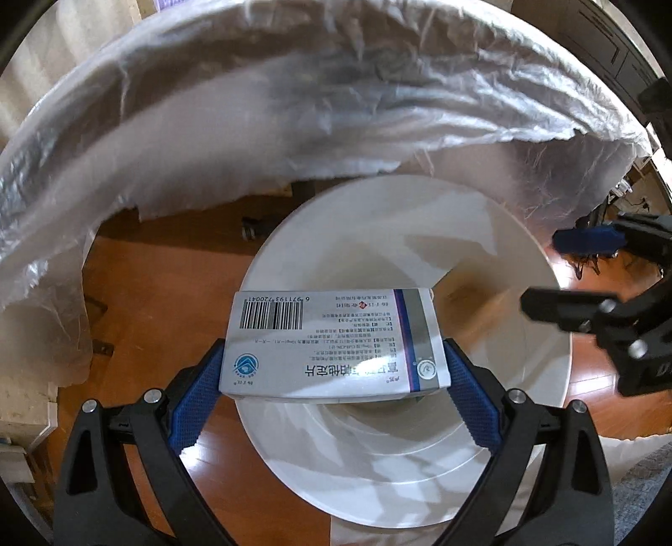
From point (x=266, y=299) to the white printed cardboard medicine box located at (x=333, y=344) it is 4 cm.
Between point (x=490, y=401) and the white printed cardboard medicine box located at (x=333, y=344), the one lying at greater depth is the white printed cardboard medicine box located at (x=333, y=344).
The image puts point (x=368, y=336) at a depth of 10 cm.
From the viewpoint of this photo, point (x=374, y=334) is 11 cm away.
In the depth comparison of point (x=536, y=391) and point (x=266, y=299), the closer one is point (x=266, y=299).
